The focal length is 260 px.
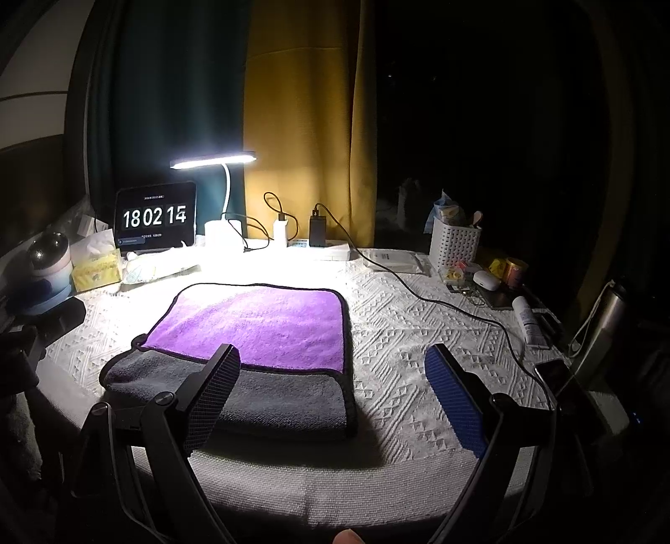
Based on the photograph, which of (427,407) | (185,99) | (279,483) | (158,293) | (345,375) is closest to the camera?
(279,483)

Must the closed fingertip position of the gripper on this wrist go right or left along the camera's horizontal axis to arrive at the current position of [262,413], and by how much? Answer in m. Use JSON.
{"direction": "left", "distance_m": 0.067}

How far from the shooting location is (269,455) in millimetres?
192

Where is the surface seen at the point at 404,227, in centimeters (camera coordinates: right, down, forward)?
(18.7, -12.2, 64.2)

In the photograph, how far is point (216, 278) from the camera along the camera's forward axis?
1.560 feet

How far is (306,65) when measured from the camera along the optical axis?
415 millimetres

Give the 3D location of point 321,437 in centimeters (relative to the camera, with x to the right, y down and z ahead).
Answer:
(-1.0, 15.2, 20.4)

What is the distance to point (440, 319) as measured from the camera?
0.400 meters

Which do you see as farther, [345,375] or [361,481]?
[345,375]

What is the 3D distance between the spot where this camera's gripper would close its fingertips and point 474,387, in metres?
0.074

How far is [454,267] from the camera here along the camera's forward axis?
0.530 meters

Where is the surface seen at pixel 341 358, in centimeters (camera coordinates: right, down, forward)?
(1.2, 10.6, 31.4)

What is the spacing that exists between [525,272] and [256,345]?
53.8cm

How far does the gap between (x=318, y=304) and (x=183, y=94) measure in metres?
0.628

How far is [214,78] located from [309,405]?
2.276ft

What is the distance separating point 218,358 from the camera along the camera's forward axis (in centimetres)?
9.3

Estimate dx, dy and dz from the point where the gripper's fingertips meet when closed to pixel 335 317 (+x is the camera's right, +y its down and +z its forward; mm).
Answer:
(5, 30, 264)

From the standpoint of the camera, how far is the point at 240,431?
201mm

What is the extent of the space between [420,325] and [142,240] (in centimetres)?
66.3

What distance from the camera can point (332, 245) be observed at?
2.019 feet

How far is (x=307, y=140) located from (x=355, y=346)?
0.440m

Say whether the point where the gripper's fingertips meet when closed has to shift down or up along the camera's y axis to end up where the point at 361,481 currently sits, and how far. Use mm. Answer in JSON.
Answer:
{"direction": "down", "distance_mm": 147}

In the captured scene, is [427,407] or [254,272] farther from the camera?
[254,272]

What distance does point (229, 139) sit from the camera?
0.533 metres

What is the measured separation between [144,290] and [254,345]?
0.282 meters

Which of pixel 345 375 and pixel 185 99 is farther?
pixel 185 99

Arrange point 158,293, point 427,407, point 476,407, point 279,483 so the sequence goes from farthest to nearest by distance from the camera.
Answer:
point 158,293
point 427,407
point 279,483
point 476,407
